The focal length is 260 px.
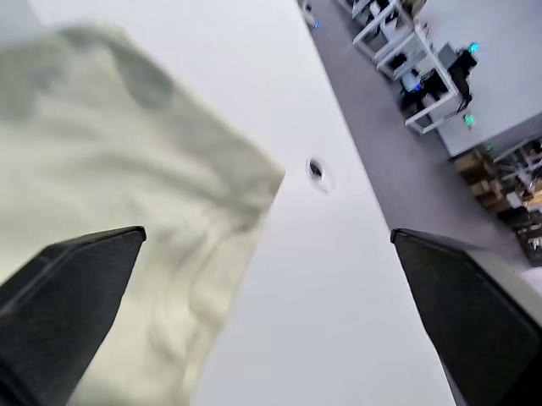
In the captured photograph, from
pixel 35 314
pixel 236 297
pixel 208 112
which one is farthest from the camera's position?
pixel 208 112

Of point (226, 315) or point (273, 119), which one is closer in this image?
point (226, 315)

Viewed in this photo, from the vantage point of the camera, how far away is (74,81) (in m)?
0.198

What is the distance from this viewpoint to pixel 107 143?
0.196 meters

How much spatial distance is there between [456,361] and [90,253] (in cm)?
9.9

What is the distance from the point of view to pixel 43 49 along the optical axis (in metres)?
0.191

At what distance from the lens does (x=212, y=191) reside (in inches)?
9.42

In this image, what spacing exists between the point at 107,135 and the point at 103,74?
62 millimetres

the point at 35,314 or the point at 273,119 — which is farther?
the point at 273,119

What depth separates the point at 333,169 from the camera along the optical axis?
0.398m

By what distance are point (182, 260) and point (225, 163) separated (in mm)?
110

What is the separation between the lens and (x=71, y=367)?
6.2 centimetres

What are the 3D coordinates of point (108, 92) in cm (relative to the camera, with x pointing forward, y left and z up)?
(21.3, 13.4, 10.4)

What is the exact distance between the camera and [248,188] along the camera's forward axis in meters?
0.267

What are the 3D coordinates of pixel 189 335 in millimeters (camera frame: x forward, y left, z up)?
(175, 55, -80)

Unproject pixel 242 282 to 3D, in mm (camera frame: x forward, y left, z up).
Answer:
(220, 24, -56)

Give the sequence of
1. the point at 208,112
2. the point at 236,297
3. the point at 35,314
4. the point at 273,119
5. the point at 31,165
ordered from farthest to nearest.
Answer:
the point at 273,119 > the point at 208,112 > the point at 236,297 > the point at 31,165 > the point at 35,314

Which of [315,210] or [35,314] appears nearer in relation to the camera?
[35,314]

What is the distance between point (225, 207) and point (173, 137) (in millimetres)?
79

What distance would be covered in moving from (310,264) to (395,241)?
193mm

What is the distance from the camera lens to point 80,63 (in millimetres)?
207

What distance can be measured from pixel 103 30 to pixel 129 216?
0.609 ft

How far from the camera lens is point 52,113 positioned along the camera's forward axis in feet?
0.585
